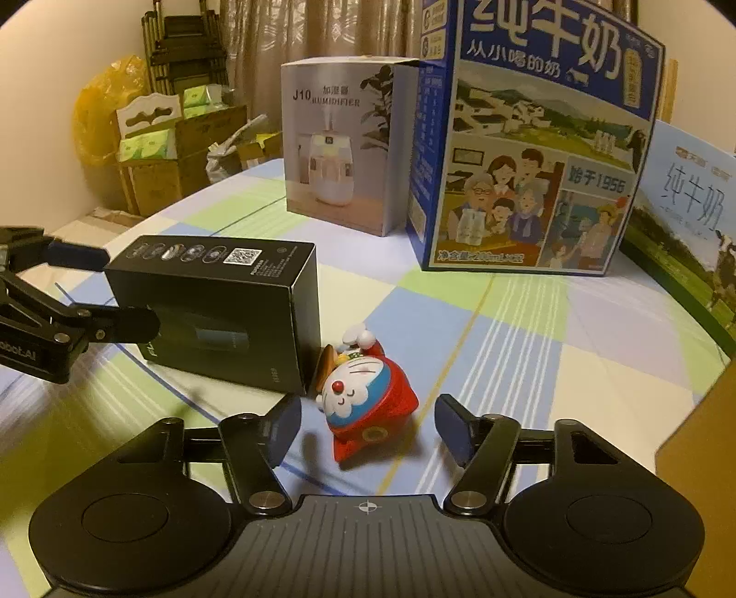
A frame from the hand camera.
Prompt: Find the real distance, not the image one, between the point at (395, 313) and the point at (176, 215).
Options: 1251 mm | 171 mm | 645 mm | 333 mm
Response: 333 mm

Prompt: Tell me the distance from the camera to the point at (417, 418).
Options: 1610 mm | 790 mm | 387 mm | 190 mm
Response: 190 mm

Prompt: Measure how far the point at (417, 418) and the point at (597, 312) are from each other.
Options: 369 mm | 215 mm
Response: 215 mm

